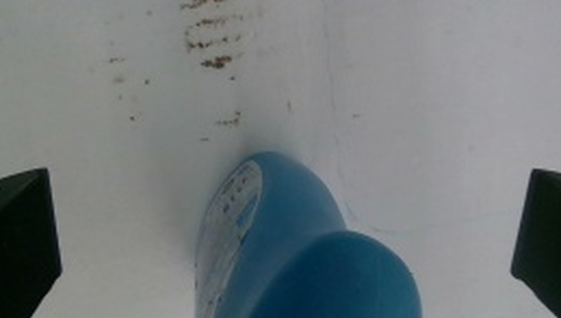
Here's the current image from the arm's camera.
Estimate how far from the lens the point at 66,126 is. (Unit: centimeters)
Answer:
It's about 24.9cm away.
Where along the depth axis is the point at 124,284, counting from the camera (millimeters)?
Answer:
271mm.
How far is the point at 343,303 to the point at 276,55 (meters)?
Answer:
It comes to 0.179m.
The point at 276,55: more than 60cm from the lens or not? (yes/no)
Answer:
No.
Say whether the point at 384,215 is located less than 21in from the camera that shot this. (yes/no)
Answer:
Yes.
